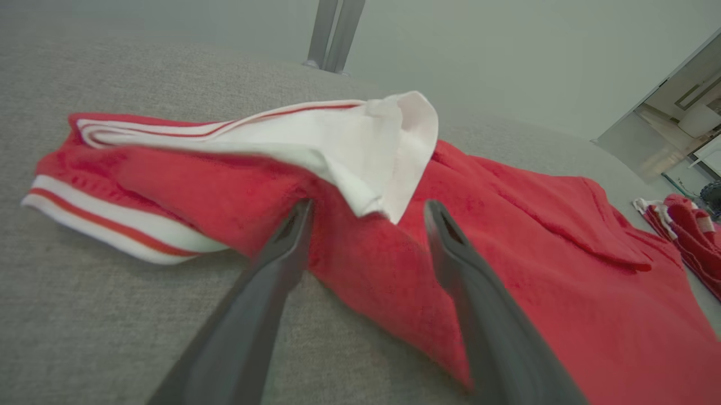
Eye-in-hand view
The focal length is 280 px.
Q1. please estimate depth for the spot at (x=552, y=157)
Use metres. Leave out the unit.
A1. 0.334

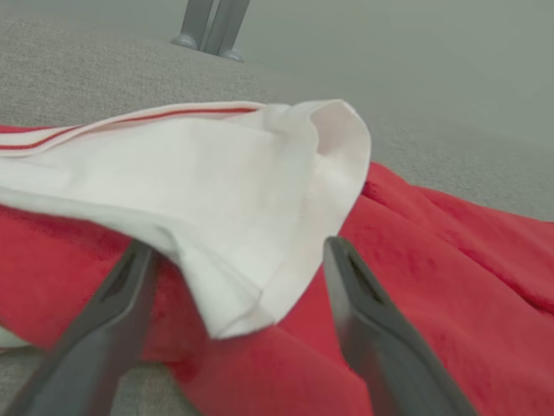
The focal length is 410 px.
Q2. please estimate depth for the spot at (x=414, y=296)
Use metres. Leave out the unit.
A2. 0.162

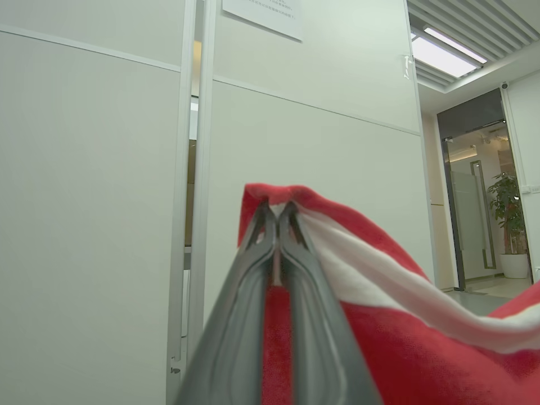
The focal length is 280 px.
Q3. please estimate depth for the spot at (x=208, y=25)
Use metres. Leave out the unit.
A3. 0.789

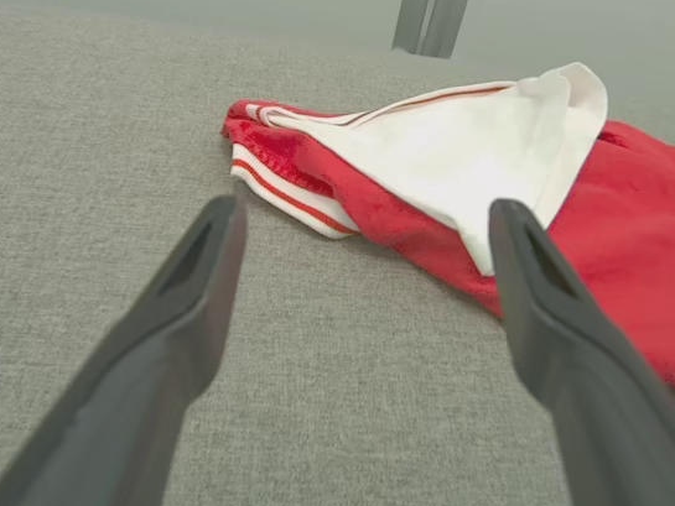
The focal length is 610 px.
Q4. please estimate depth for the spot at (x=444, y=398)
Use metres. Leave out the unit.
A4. 0.208

